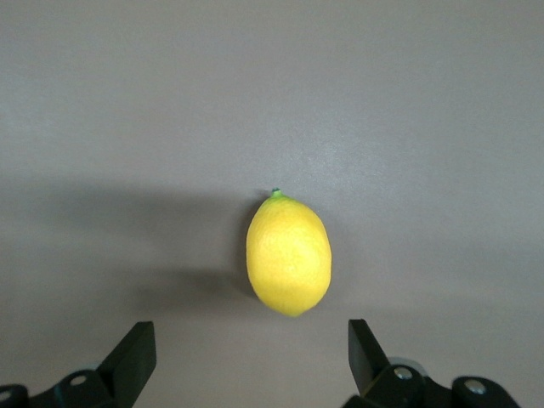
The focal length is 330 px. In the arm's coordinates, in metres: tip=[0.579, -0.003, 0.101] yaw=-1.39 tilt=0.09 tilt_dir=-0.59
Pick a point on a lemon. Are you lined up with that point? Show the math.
Lemon: at (287, 246)
Where the gripper would land: (251, 290)
Error right in the image: about 0.023 m
Error up in the image: about 0.031 m
Image right, in the arm's axes = (cos(yaw), sin(yaw)) = (cos(-1.39), sin(-1.39)) = (0.180, -0.984)
Image up, in the arm's axes = (-sin(yaw), cos(yaw)) = (0.984, 0.180)
Move = error right * image right + error up * image up = 0.023 * (0.180, -0.984) + 0.031 * (0.984, 0.180) = (0.035, -0.017) m
New position = tip + move = (0.579, -0.003) + (0.035, -0.017) = (0.614, -0.020) m
Distance to move = sqrt(0.035^2 + (-0.017)^2) = 0.039 m
Lined up (within 0.02 m)? 0.039 >= 0.02, so no
